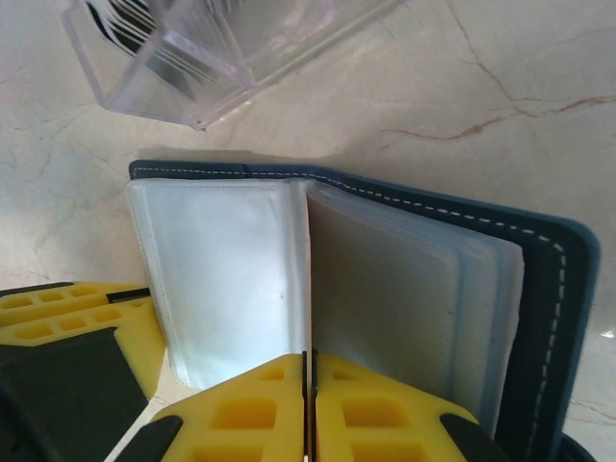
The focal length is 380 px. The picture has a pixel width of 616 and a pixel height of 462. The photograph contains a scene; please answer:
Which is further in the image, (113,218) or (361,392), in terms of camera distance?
(113,218)

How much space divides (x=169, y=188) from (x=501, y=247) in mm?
112

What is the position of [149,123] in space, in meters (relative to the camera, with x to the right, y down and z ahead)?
(-0.060, -0.043, 0.148)

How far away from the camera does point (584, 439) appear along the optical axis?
0.104 meters

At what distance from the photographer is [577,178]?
0.283 ft

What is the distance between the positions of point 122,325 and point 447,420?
119 millimetres

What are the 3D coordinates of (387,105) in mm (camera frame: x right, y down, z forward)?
(23, -34, 102)

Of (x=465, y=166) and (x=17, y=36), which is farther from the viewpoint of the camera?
(x=17, y=36)

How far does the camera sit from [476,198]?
0.322 ft

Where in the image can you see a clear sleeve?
(300,279)

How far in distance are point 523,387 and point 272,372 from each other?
0.206 feet

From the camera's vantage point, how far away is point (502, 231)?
0.088 metres

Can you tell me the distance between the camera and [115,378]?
5.37 inches

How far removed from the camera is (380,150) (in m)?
0.107

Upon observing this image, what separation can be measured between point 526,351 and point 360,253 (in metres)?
0.046

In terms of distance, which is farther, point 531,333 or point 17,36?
point 17,36

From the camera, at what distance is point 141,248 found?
15.4 centimetres

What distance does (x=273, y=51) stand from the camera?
4.46 inches
